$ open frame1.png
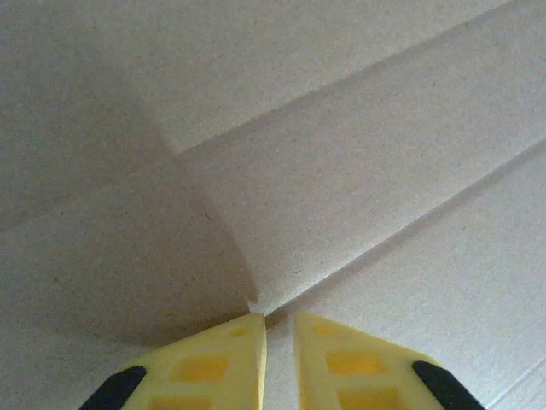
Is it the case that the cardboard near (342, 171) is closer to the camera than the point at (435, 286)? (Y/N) Y
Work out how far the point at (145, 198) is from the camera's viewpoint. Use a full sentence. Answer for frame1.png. Seen from the camera, the point at (145, 198) lies at a depth of 2.9in.
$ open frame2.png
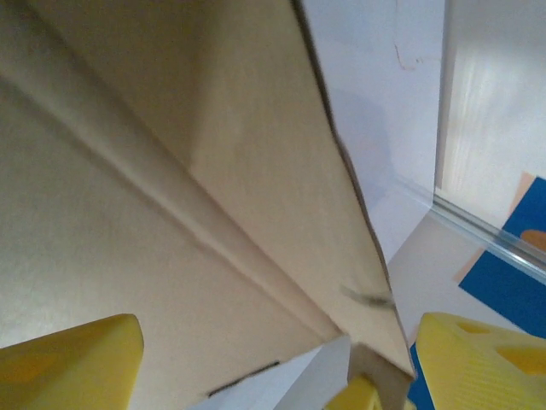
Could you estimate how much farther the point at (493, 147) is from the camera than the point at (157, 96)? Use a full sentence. The point at (493, 147) is more remote from the camera than the point at (157, 96) by 12.7in.
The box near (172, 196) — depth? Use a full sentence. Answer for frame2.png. Measured from the camera, the box near (172, 196) is 7.1in away.
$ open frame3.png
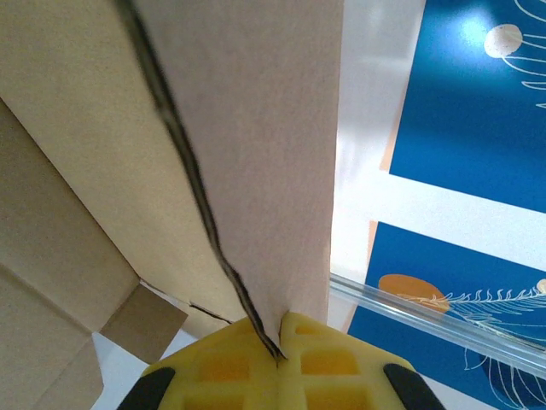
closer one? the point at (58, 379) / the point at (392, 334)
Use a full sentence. Of the two, the point at (58, 379) and the point at (392, 334), the one nearest the camera is the point at (58, 379).
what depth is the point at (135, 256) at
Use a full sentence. The scene depth at the point at (135, 256) is 8.9in.
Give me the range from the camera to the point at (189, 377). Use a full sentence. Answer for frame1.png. The point at (189, 377) sits 2.5in from the camera.
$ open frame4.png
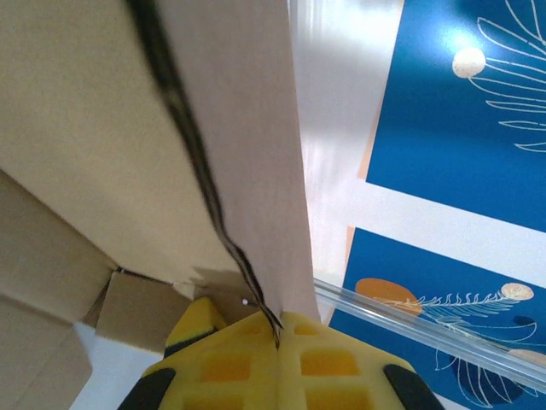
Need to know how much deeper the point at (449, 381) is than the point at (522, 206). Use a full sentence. Behind the point at (522, 206), at a greater camera distance, sits the point at (449, 381), by 9.8in.
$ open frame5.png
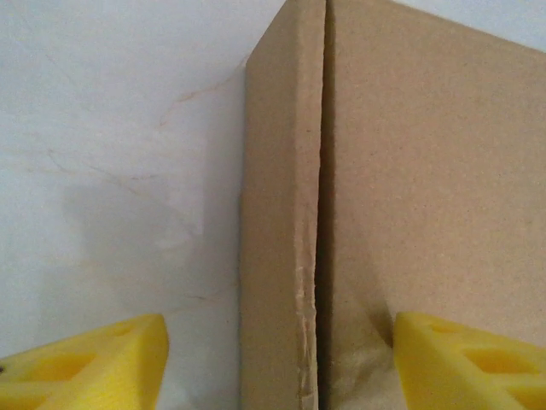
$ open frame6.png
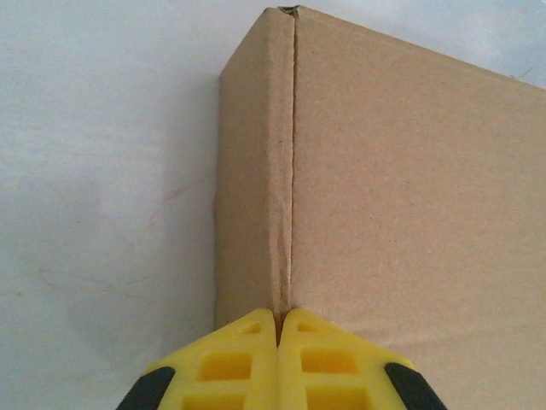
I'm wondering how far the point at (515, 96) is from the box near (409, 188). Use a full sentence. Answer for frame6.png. In the real scene, the box near (409, 188) and the point at (515, 96) are separated by 3.2in, point to point.
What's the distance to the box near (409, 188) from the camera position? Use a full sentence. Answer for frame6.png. The z-distance from the camera to the box near (409, 188) is 4.4in.
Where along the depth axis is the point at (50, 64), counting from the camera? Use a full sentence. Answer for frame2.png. Relative to the camera, the point at (50, 64) sits at a depth of 4.5in.
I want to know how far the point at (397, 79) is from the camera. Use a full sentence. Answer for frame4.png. From the look of it, the point at (397, 79) is 17.5in from the camera.
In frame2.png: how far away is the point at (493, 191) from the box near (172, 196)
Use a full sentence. The distance from the box near (172, 196) to the point at (493, 191) is 22.5in.
